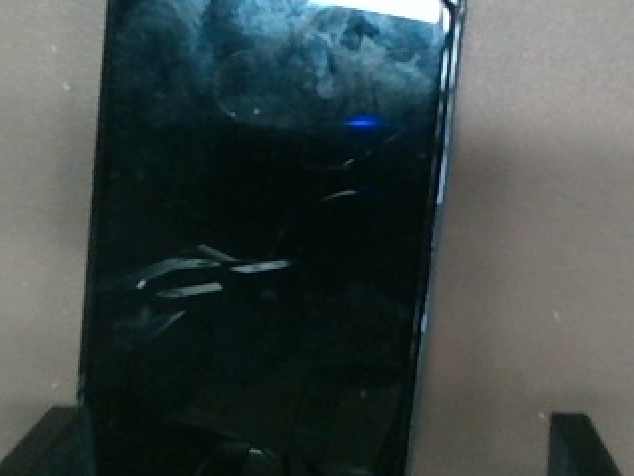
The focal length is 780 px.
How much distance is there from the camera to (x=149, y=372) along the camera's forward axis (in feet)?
0.55

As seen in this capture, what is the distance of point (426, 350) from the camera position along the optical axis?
0.542 feet

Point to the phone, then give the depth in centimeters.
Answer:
[263, 288], 16.2 centimeters

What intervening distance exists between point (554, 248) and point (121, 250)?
91mm

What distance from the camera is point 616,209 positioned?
162mm

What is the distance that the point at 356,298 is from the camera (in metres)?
0.16

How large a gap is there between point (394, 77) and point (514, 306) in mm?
57

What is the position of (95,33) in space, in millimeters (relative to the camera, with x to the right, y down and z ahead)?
(-47, -43, 163)

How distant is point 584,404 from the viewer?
17.2 cm

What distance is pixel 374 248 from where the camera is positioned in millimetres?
158

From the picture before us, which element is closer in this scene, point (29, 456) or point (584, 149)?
point (29, 456)

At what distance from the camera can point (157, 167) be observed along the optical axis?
0.16 metres

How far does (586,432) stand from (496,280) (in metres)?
0.04

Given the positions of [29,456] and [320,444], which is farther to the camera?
[320,444]

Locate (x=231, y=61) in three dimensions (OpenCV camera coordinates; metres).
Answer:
(-0.017, -0.035, 0.152)

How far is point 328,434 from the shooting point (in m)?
0.17

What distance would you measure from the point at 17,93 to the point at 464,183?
0.10m
